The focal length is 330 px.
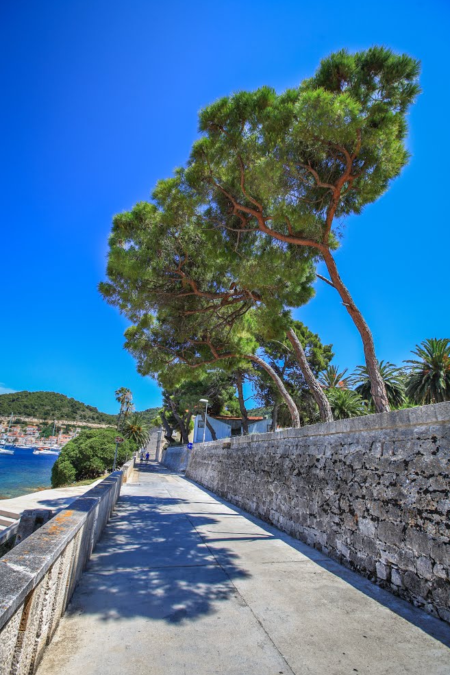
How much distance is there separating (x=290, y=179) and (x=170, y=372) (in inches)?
239

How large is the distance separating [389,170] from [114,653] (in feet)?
22.4

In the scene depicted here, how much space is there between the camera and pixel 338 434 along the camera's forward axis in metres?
4.90

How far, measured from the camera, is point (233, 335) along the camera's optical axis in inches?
369

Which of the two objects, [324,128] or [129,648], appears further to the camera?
[324,128]

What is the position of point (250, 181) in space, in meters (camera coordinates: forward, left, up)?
(6.24, -0.47, 2.93)

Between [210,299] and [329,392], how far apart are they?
56.0 feet

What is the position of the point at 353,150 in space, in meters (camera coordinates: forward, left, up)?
(5.37, -2.08, 3.02)

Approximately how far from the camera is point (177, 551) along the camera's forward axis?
15.2 ft

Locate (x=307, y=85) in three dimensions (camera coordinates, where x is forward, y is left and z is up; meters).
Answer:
(5.74, -1.43, 4.36)

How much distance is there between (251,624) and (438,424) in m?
2.48

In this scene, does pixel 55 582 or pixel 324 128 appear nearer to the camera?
pixel 55 582

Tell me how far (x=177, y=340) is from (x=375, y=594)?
684cm

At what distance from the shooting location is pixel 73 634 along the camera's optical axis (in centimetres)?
252

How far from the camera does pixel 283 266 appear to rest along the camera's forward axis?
6.93 meters

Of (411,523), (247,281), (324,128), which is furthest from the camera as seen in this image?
(247,281)

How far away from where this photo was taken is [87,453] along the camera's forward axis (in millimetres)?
22392

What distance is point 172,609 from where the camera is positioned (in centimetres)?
297

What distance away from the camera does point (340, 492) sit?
15.0 feet

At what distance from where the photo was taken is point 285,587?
360cm

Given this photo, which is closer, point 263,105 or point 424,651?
point 424,651

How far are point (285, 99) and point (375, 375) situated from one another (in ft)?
15.6

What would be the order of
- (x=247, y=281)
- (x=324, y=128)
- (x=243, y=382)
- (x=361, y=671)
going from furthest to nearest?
1. (x=243, y=382)
2. (x=247, y=281)
3. (x=324, y=128)
4. (x=361, y=671)
